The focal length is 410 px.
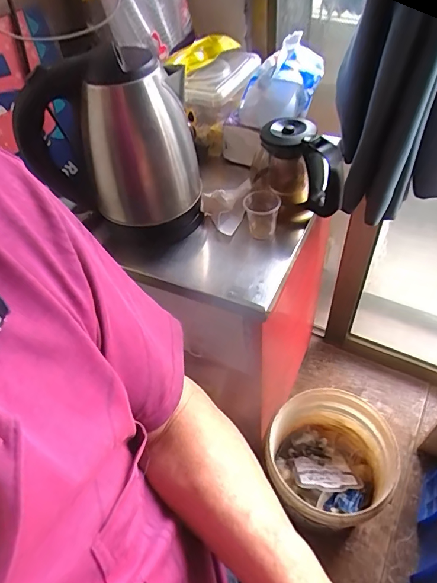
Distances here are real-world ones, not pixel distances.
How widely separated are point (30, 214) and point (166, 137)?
1.179 feet

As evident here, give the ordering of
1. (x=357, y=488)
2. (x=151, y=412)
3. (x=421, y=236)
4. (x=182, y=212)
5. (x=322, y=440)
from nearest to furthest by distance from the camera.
(x=151, y=412) < (x=182, y=212) < (x=357, y=488) < (x=322, y=440) < (x=421, y=236)

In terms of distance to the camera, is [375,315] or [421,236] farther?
[375,315]

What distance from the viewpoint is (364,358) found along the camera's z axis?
124.1cm

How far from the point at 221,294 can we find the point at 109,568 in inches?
13.71

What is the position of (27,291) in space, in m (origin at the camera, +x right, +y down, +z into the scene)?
(-0.098, 0.000, 0.210)

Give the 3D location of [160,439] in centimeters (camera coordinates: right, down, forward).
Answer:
(-5.0, 12.7, 35.3)

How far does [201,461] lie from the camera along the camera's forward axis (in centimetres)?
33.0

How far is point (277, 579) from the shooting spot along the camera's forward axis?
26.4cm

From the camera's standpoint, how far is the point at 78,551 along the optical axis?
21.6 centimetres

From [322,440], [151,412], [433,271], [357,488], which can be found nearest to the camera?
[151,412]

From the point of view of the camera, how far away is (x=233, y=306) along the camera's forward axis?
54.5 centimetres

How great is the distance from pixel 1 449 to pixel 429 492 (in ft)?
3.510

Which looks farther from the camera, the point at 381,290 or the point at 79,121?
the point at 381,290

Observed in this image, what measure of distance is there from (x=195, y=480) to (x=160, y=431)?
0.171 ft

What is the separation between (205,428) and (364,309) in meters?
1.057

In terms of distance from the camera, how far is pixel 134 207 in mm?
584

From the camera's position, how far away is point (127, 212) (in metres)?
0.587

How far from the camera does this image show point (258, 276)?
550 millimetres

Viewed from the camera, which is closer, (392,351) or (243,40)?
(243,40)

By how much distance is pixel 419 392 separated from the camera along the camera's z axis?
45.63 inches

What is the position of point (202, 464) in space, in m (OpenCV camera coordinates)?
(-0.013, 0.138, 0.329)

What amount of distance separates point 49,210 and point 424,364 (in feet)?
3.816
